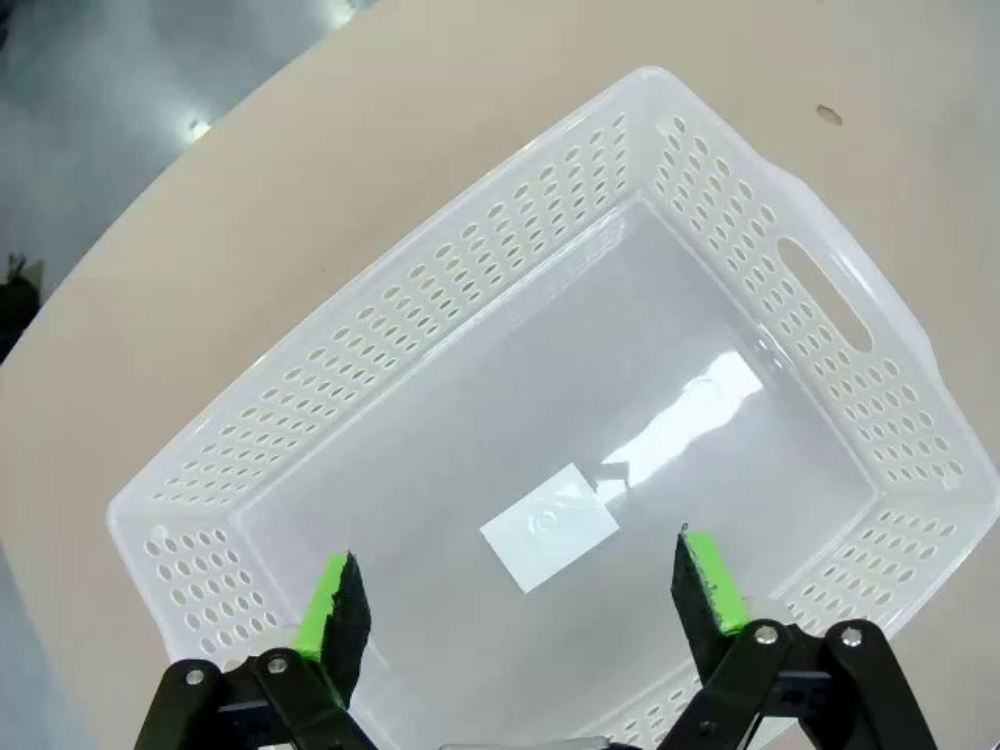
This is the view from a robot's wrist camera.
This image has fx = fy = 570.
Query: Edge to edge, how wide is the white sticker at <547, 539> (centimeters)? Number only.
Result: 3.5
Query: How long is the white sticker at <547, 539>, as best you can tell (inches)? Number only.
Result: 2.0
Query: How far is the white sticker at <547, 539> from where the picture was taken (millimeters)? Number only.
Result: 238
